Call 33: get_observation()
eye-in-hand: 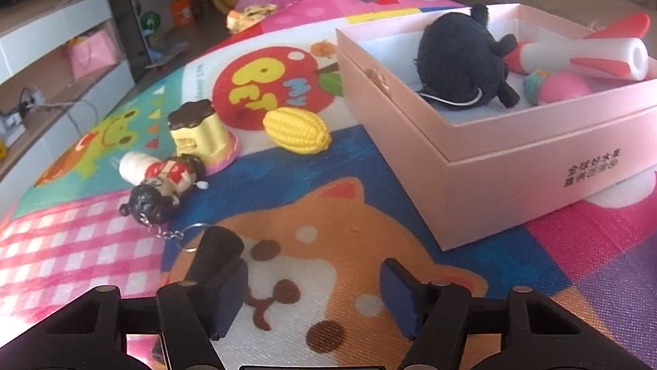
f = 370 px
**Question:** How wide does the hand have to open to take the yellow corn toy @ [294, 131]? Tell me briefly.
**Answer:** roughly 1.2 inches

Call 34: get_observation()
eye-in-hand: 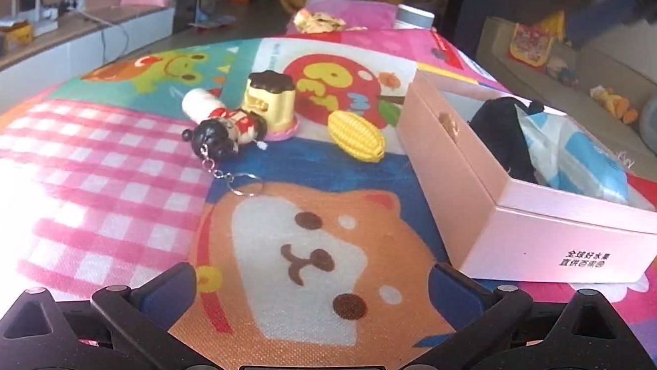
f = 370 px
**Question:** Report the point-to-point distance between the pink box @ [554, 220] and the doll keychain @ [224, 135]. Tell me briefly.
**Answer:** Close to 8.3 inches.

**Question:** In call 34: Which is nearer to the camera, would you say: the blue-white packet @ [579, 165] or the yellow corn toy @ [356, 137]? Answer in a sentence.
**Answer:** It's the blue-white packet.

